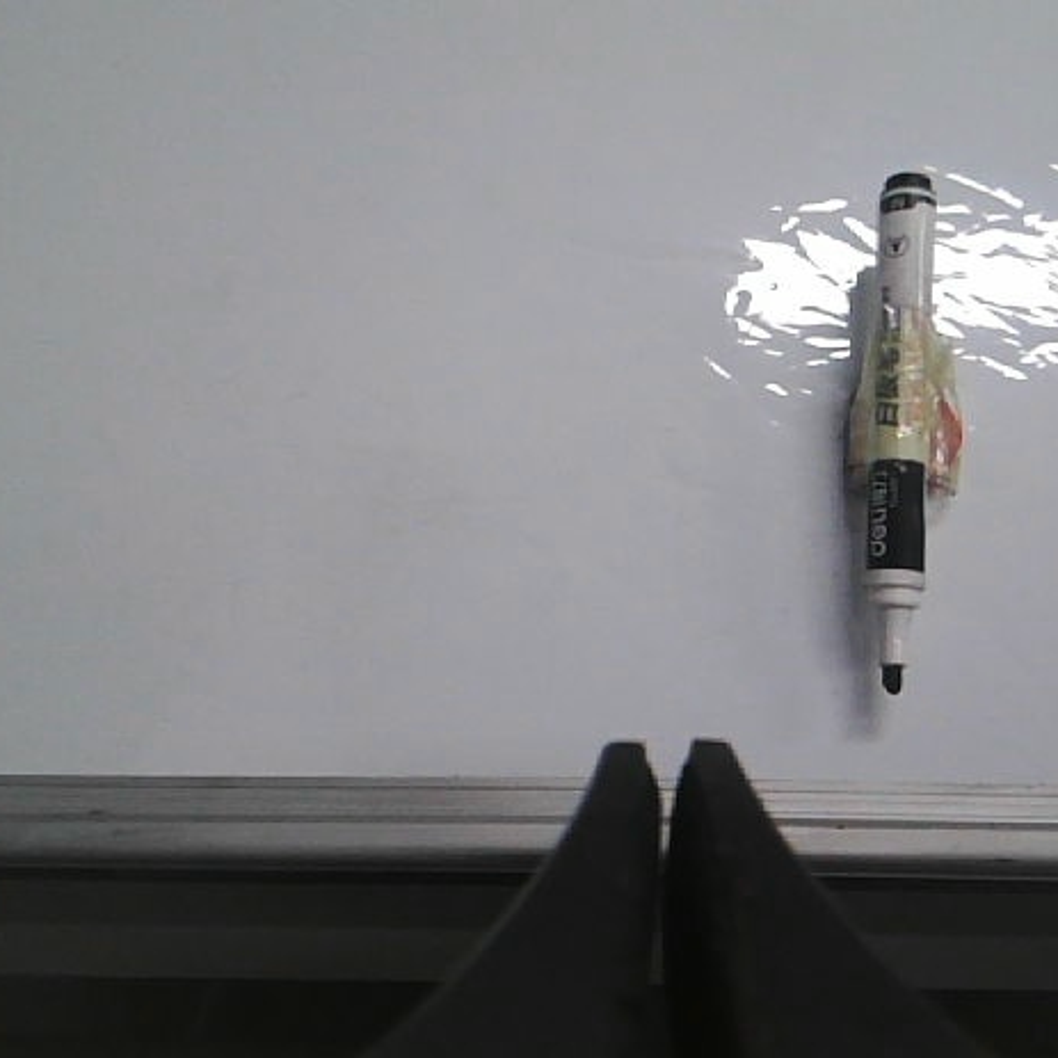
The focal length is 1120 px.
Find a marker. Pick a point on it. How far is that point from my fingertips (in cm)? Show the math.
Where the fingertips would meet: at (662, 823), depth: about 11.6 cm
Marker: at (901, 428), depth: about 28.5 cm
Forward = object depth - fingertip depth = 28.5 - 11.6 = 16.9 cm
Right of the fingertips: about 6.0 cm
Down from the fingertips: about -5.2 cm
Straight-line distance = sqrt(forward^2 + right^2 + down^2) = sqrt(16.9^2 + 6.0^2 + (-5.2)^2) = 18.7 cm
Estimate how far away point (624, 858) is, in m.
0.089
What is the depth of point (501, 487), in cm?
30.5
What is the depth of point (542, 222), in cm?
32.9
